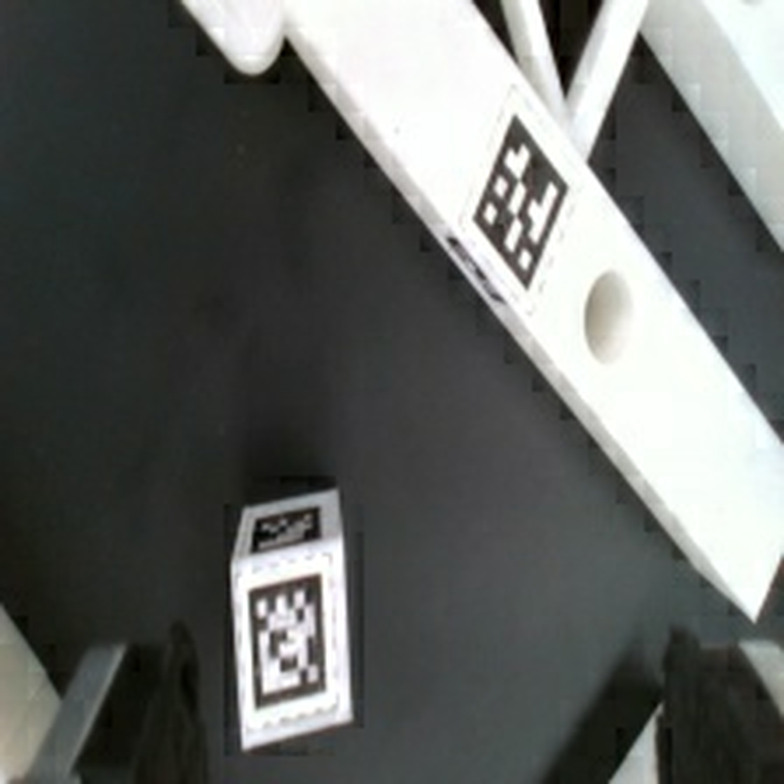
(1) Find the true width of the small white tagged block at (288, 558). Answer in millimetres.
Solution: 29
